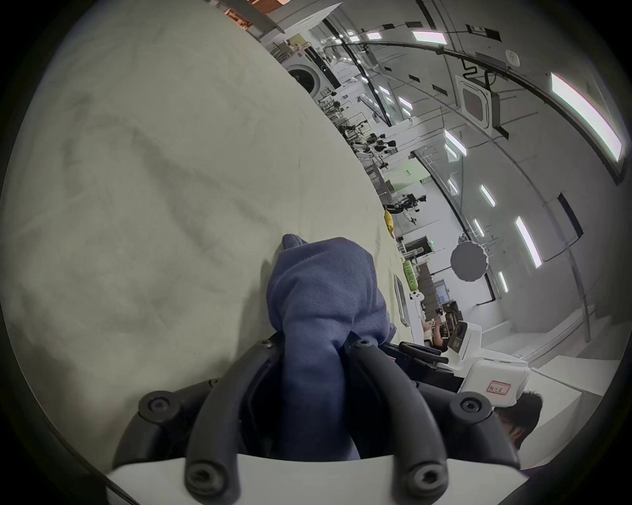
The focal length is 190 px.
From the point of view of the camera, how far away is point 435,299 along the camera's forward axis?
2.984m

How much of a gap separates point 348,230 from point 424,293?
359.6cm

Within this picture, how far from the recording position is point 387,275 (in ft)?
1.473

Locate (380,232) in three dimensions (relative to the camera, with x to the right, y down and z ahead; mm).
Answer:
(205, -66, 578)

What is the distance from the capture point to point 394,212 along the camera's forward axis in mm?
4452

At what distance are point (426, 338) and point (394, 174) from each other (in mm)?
5047

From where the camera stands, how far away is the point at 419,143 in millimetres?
6033

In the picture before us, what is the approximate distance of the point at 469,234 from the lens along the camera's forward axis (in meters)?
7.524

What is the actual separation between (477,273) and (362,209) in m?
3.918

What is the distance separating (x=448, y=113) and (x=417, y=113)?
132.8 centimetres

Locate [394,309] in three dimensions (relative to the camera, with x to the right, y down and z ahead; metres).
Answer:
(0.179, 0.130, 0.395)

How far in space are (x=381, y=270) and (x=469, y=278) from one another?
3.910 metres

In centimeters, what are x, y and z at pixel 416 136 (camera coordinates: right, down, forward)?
(399.2, -464.1, 581.8)

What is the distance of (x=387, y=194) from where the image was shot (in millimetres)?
5210

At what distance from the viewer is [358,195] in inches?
20.06

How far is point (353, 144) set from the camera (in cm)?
534.1

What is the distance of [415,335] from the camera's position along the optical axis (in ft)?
1.688
